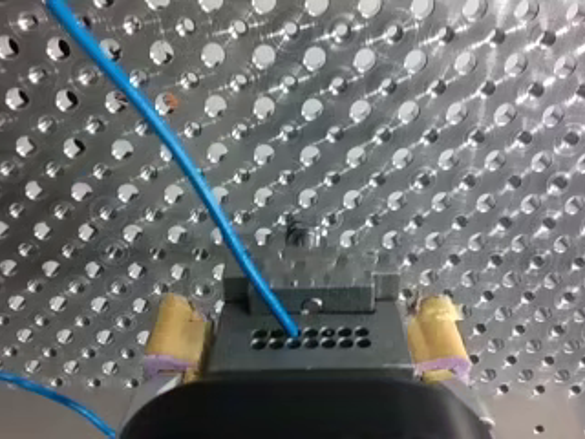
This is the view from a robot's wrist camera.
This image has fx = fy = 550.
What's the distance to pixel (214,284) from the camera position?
26.4 centimeters.

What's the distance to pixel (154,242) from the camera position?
25.5 centimeters.

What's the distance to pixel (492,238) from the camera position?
25.4 centimeters.

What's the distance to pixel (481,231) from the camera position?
25.3 centimeters.

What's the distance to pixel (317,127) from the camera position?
23.1 centimeters.

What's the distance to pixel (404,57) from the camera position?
21.8 centimeters.

